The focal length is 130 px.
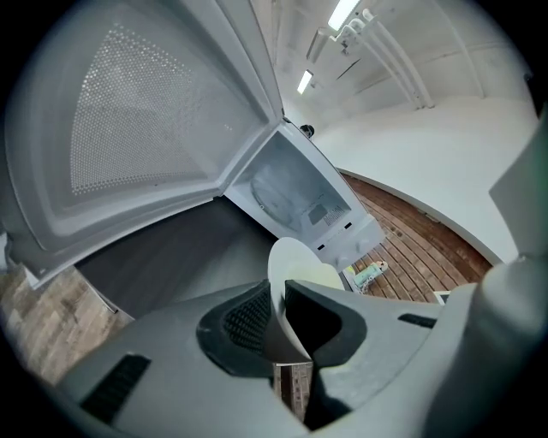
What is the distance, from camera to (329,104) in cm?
276.1

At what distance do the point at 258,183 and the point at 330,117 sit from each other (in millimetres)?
4366

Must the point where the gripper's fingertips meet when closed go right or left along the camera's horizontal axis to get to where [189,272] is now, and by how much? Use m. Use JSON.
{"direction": "left", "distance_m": 0.123}

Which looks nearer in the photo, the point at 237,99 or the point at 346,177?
the point at 237,99

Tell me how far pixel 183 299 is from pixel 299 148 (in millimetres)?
338

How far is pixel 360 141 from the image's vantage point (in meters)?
1.532

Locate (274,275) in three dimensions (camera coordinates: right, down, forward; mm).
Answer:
(0, 55, 115)

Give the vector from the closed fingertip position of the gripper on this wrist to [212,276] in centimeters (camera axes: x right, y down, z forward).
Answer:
(-9.9, 3.5, 6.2)

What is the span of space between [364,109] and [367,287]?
333.4cm

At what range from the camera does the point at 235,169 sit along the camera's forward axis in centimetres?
26.2

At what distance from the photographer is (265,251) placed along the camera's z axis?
0.310 m

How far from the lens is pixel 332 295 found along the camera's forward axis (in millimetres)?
73

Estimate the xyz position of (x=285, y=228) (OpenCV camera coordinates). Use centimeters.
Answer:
(3.4, 3.6, 39.0)

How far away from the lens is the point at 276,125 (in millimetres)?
239

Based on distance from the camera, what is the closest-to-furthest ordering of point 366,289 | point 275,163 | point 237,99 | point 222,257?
point 237,99
point 222,257
point 275,163
point 366,289

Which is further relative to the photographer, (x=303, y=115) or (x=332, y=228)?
(x=303, y=115)

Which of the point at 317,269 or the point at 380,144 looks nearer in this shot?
the point at 317,269

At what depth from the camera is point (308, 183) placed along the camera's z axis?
1.825ft

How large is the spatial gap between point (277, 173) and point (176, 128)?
48.3 centimetres

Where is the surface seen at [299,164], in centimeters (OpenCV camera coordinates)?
(10.6, -22.4, 52.3)

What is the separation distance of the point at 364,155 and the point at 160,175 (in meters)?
1.847

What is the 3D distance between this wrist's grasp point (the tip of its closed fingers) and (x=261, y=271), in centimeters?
16.0

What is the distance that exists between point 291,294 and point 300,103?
198.52 inches

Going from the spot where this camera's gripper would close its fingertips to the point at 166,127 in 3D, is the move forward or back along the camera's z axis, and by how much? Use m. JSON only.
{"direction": "back", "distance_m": 0.028}

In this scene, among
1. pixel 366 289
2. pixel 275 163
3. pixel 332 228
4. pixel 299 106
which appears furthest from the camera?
pixel 299 106

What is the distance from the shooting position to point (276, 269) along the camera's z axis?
0.121m

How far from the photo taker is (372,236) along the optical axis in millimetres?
315
